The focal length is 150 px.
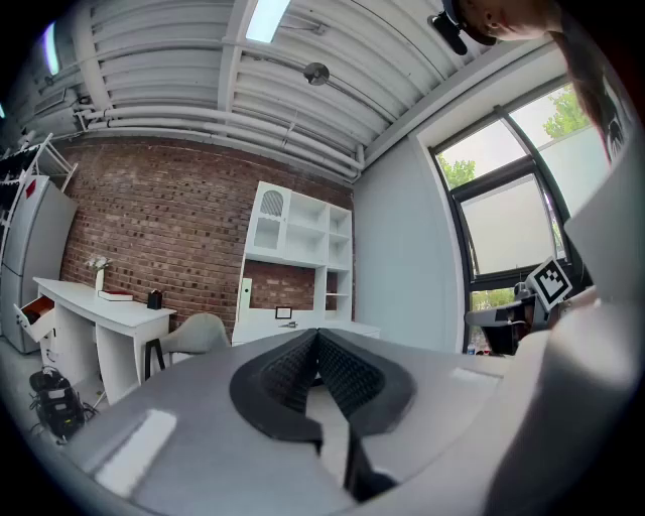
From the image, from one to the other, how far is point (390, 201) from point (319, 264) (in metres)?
1.14

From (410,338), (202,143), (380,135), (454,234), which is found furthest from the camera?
(380,135)

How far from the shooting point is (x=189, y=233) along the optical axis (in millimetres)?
1147

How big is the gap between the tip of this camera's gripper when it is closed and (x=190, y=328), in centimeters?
119.9

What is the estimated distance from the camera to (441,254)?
107.1cm

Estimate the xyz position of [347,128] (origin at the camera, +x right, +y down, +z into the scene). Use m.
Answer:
(0.374, -1.646, 1.615)

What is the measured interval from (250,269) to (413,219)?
167.0 centimetres

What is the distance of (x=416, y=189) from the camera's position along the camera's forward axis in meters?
1.35

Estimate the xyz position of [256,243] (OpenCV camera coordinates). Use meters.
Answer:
(-0.477, -0.092, 1.121)

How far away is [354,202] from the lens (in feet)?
7.29

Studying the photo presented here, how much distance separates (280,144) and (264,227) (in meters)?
1.06

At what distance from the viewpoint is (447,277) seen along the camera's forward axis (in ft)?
3.20

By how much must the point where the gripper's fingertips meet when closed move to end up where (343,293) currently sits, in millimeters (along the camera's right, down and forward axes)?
(247, 343, 1409)

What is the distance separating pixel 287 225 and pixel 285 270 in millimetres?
465

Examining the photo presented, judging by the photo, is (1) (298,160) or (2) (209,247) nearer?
(2) (209,247)

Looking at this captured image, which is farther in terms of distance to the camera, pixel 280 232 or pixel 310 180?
pixel 310 180

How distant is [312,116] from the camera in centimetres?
144.4

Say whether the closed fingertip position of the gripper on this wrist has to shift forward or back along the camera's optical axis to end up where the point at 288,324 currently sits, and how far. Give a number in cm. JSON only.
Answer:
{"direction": "forward", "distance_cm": 90.5}

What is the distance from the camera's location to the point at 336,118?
149.0cm

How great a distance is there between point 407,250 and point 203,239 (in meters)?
1.95

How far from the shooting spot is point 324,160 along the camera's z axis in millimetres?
1692

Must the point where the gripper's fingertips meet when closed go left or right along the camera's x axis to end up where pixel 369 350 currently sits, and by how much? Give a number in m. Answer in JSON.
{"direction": "right", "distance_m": 0.020}

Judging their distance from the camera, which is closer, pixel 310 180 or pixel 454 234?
pixel 454 234

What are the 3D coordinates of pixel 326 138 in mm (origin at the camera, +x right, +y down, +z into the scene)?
(106, -1611, 1790)

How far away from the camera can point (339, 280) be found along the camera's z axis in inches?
64.10

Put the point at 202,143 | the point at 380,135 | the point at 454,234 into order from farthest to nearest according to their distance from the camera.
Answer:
the point at 380,135, the point at 202,143, the point at 454,234

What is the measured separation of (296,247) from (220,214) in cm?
83.9
